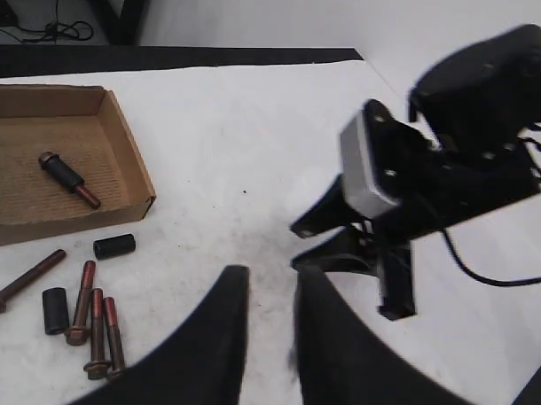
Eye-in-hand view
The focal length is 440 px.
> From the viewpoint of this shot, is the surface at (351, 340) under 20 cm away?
yes
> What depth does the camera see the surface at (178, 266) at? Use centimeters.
44 cm
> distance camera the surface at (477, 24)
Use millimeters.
710 mm
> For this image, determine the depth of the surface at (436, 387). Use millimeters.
68 mm
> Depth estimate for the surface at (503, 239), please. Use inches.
28 in
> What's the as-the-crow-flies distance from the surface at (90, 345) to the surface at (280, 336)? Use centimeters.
18 cm
